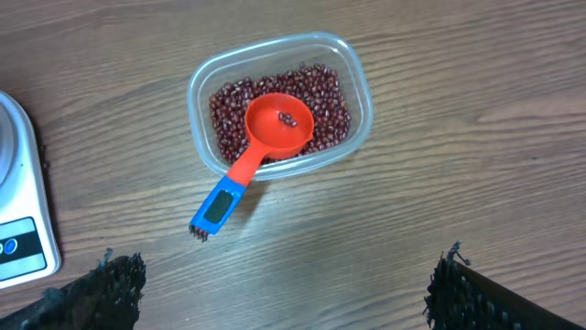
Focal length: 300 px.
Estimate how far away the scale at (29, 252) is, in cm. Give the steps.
Actual span ≈ 16.3 cm
Edges: (30, 122), (30, 280)
Span in pixels = 280 - 122 = 158 px
Depth = focal length · actual span / span in pixels = 300 · 16.3 / 158 = 30.9 cm
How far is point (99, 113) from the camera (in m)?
0.330
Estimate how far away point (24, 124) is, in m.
0.307
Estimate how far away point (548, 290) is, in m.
0.317
